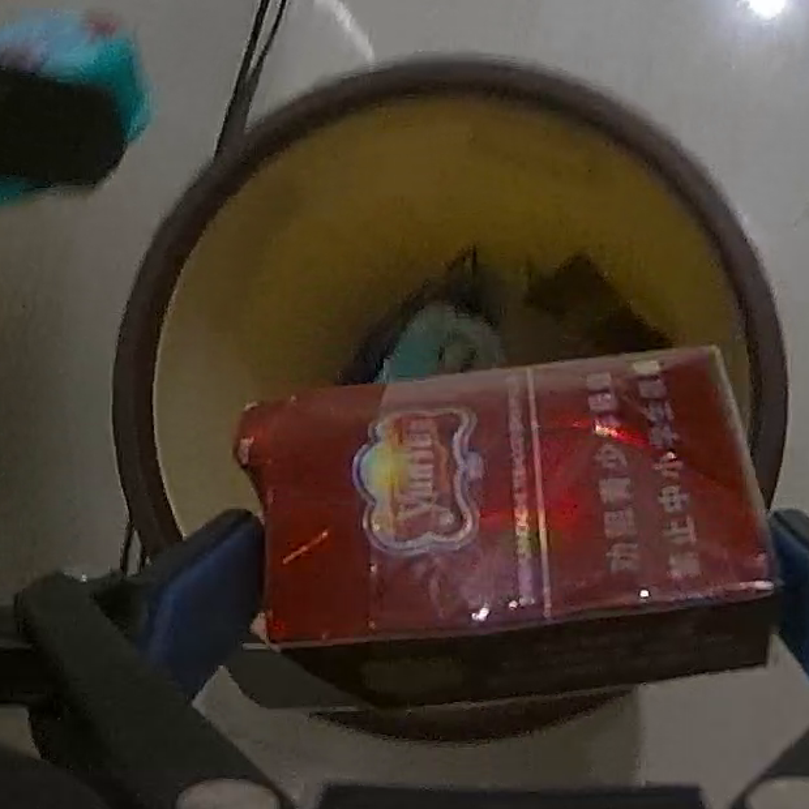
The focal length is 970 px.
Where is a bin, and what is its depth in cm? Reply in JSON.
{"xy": [459, 191], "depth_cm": 46.1}
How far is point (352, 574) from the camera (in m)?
0.12
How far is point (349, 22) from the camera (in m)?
0.65
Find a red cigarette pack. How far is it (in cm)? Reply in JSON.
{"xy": [512, 517], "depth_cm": 12.7}
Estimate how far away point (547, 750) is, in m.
0.55
